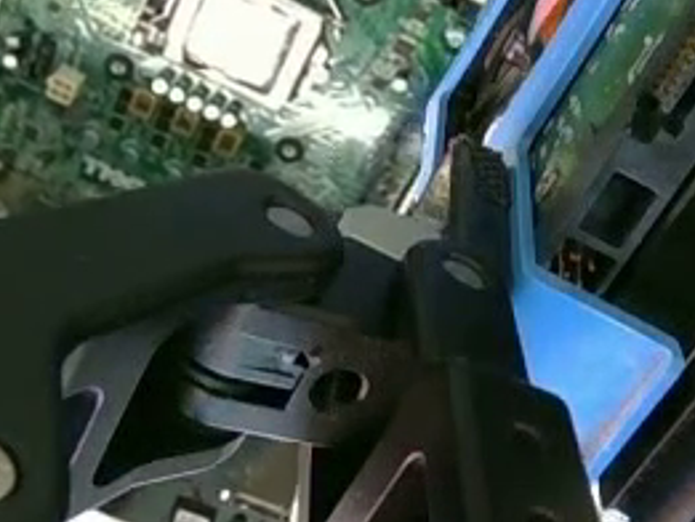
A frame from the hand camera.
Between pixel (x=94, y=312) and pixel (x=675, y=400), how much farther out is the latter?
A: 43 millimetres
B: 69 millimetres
A
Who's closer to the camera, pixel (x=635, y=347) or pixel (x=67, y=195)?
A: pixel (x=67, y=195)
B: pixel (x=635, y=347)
B
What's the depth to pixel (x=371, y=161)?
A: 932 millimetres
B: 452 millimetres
B
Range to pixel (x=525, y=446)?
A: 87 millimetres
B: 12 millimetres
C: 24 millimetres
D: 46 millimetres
A
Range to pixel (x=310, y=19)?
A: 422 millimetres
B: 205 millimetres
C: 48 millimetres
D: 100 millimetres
A
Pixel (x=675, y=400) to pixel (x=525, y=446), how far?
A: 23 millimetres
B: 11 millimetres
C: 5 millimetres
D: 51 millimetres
D
